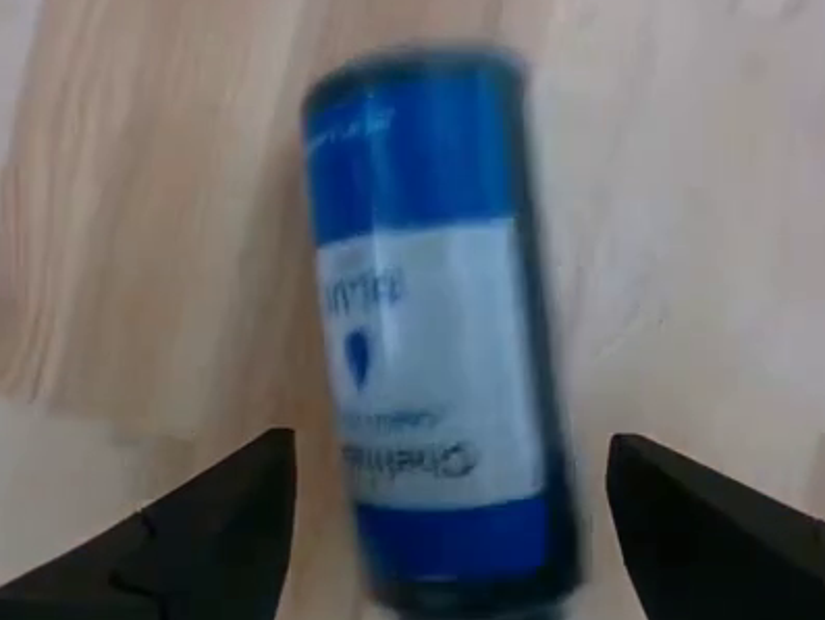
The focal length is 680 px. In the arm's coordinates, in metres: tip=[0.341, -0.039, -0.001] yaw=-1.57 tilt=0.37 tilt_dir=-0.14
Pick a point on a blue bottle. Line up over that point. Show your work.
Blue bottle: at (420, 194)
Spot straight below the gripper: (456, 460)
Gap right in the image: about -0.009 m
Gap up in the image: about 0.037 m
Image right, in the arm's axes = (cos(yaw), sin(yaw)) = (cos(-1.57), sin(-1.57)) = (0.001, -1.000)
Image up, in the arm's axes = (-sin(yaw), cos(yaw)) = (1.000, 0.001)
Move = gap right * image right + gap up * image up = -0.009 * (0.001, -1.000) + 0.037 * (1.000, 0.001) = (0.037, 0.009) m
Goal = tip + move = (0.341, -0.039) + (0.037, 0.009) = (0.378, -0.030) m
Length of the move = sqrt(0.037^2 + 0.009^2) = 0.038 m
Lined up already (within 0.02 m)? 0.038 >= 0.02, so no
